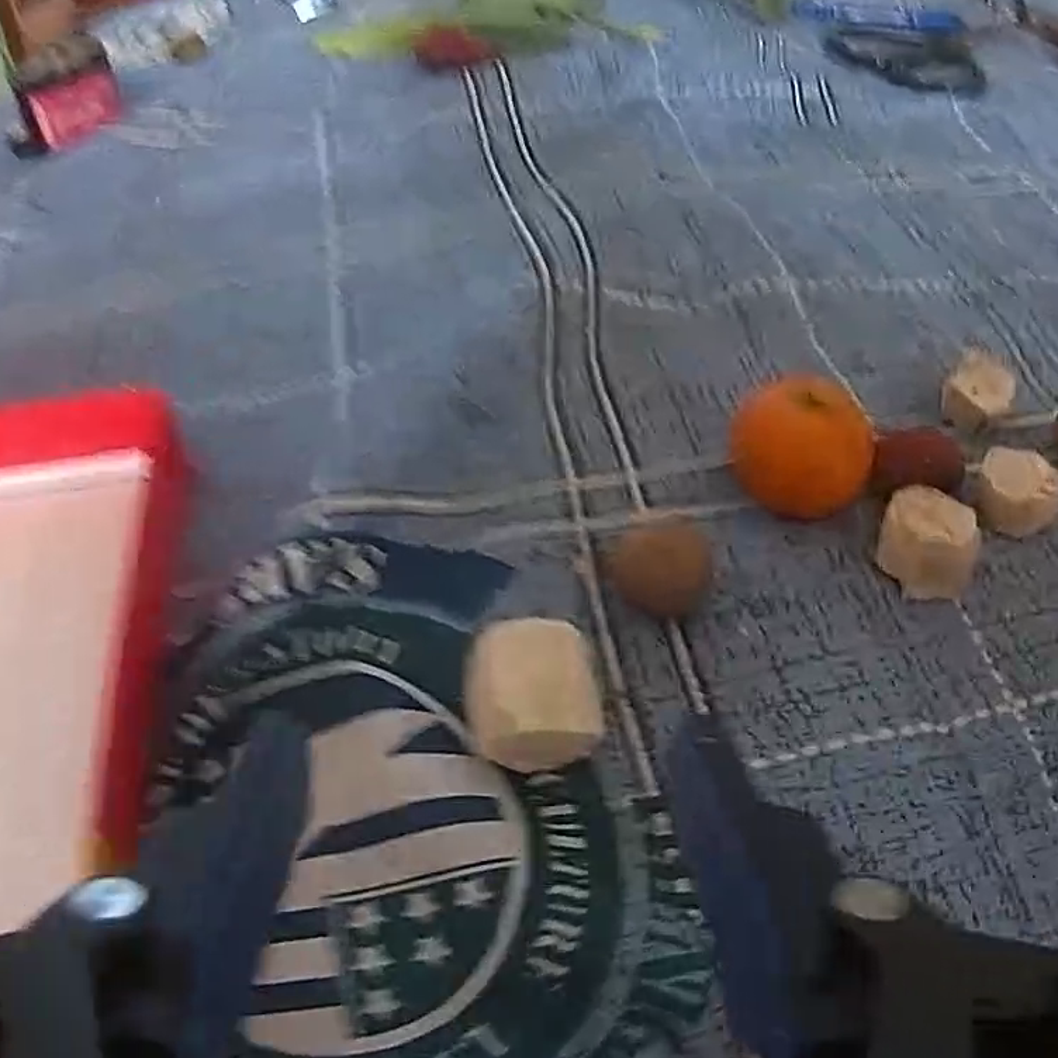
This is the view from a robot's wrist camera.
Taking the pink box at 64,106 as the reference, is the pale chunk farther or closer from the camera's point of view? Closer
In the photo, is the pink box at 64,106 right or left of the pale chunk? Left
Is the width of the pale chunk smaller than 60mm? Return a boolean. True
Up or down in the image: which way must the pale chunk move to reach the pink box at 64,106? Up
